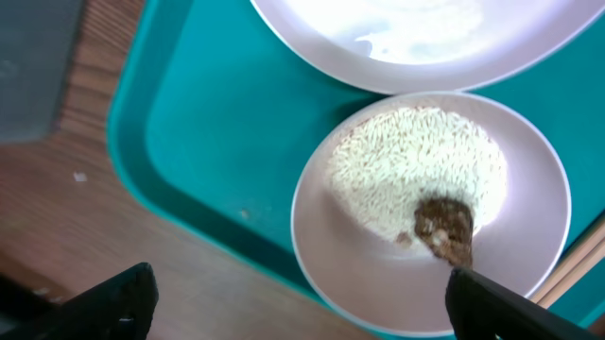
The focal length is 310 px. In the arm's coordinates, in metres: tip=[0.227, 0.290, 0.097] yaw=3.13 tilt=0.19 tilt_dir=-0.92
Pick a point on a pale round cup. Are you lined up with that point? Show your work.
Pale round cup: pixel (381, 287)
Where the gripper would land: (315, 199)
Gap right in the image ≈ 0.039 m
Gap up in the image ≈ -0.052 m
Image right, in the arm's axes = (cos(yaw), sin(yaw)) = (cos(3.13), sin(3.13)) = (-1.000, 0.012)
Image up, in the arm's axes = (-sin(yaw), cos(yaw)) = (-0.012, -1.000)
Move = gap right · image right + gap up · image up = 0.039 · (-1.000, 0.012) + (-0.052) · (-0.012, -1.000) = (-0.038, 0.052) m
New position = tip + move = (0.227, 0.290) + (-0.038, 0.052) = (0.189, 0.342) m
Length of the move = √((-0.038)² + 0.052²) = 0.064 m
Lined up (within 0.02 m)? 0.064 ≥ 0.02, so no
